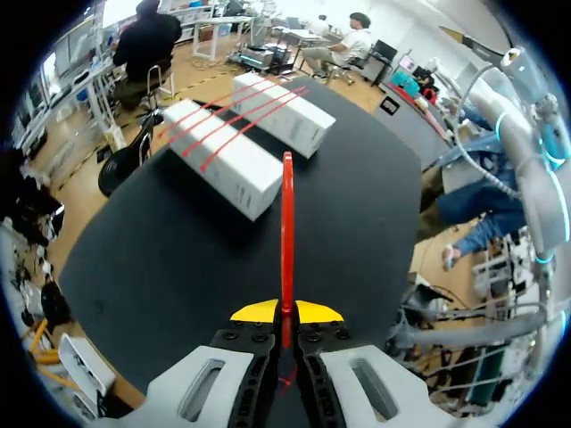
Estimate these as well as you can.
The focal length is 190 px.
> How far is the surface at (390, 339) away from the surface at (318, 76)?
A. 142.5 centimeters B. 281.9 centimeters
B. 281.9 centimeters
> How far is the surface at (382, 117) away from the surface at (386, 324)?
A. 180.0 centimeters B. 113.8 centimeters
A. 180.0 centimeters
> How far is the surface at (175, 300) away from the surface at (440, 281)?
A. 365.1 centimeters B. 242.8 centimeters
B. 242.8 centimeters
> Quick one: how much further out is the surface at (382, 117) than the surface at (175, 300)?
A. 438.3 centimeters B. 121.7 centimeters C. 231.0 centimeters D. 64.2 centimeters
B. 121.7 centimeters
> At what distance from the camera does the surface at (144, 181) appear?
A. 76.7 centimeters B. 30.6 centimeters C. 48.4 centimeters
B. 30.6 centimeters
